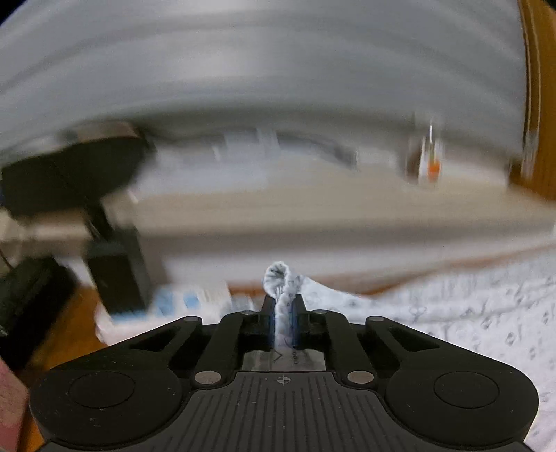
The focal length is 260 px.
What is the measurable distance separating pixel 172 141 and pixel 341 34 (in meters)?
0.230

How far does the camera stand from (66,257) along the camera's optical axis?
0.736 feet

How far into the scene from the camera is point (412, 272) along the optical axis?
30.1cm

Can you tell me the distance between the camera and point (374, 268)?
0.298 m

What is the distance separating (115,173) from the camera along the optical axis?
0.590 ft

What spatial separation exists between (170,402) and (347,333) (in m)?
0.064

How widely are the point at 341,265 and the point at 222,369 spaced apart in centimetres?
24.2

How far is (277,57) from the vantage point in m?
0.234

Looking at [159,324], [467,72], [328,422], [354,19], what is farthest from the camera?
[467,72]

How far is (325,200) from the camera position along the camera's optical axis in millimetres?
205

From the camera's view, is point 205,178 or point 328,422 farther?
point 205,178

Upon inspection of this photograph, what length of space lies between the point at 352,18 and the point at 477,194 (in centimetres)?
25.7

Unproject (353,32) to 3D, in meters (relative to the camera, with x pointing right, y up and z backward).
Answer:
(0.081, 0.238, -0.226)

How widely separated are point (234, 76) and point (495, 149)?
1.550ft

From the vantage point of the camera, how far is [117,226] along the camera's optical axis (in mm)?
162

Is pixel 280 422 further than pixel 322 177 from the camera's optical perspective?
No

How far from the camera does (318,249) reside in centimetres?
27.5

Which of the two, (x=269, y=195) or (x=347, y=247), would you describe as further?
(x=347, y=247)

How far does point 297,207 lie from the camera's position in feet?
0.669

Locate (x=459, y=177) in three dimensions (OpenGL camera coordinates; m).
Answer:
(0.273, 0.092, -0.330)

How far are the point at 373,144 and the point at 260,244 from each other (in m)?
0.199

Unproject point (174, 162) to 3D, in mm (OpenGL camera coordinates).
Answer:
(-97, 66, -210)

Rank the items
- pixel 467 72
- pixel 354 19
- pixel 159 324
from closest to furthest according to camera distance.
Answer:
1. pixel 159 324
2. pixel 354 19
3. pixel 467 72
